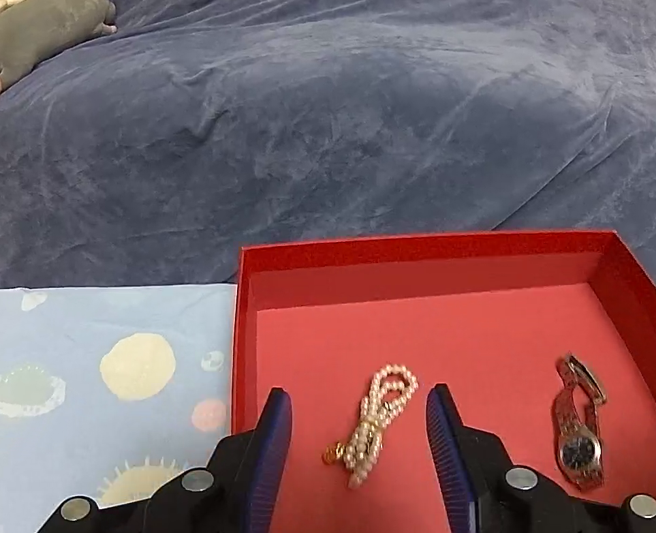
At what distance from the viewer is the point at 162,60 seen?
0.656 metres

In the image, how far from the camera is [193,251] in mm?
758

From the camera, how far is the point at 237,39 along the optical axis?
2.410 ft

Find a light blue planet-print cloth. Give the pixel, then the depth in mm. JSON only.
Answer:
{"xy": [18, 384], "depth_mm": 206}

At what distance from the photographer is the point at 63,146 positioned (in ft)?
2.099

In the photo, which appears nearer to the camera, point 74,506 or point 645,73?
point 74,506

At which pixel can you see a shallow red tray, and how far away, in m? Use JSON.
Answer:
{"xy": [638, 281], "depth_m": 0.213}

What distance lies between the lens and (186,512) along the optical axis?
0.213 feet

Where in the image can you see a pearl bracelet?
(376, 431)

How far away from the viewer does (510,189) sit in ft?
2.171

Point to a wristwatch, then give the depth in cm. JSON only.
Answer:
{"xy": [577, 431], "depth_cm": 18.1}

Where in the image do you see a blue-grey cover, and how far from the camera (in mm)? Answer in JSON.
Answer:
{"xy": [359, 77], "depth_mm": 615}

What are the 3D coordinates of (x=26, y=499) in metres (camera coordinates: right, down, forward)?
(-0.163, 0.117, 0.155)

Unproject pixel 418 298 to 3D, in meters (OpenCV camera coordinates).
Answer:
(0.055, 0.019, 0.253)

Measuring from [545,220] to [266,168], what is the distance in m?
0.494

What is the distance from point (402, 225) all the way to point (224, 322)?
505mm

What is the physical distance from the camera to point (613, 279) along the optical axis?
23.7cm

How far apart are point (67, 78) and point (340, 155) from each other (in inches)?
22.00

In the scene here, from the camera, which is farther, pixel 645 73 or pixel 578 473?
pixel 645 73

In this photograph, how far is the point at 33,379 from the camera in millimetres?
209

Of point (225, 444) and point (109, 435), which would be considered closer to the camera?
point (225, 444)

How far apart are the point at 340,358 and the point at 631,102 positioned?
79.9cm
